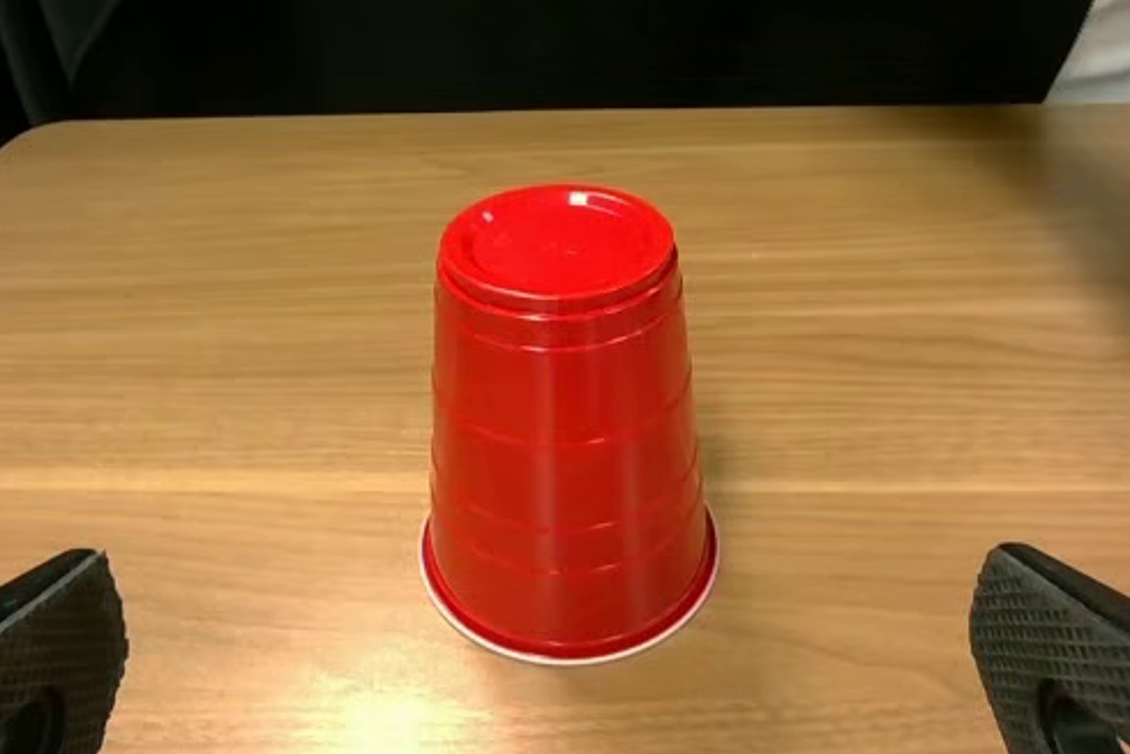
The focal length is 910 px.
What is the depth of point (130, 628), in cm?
27.2
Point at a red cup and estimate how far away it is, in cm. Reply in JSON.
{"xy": [568, 533], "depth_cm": 23.7}
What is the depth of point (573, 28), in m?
0.64
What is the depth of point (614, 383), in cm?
22.1
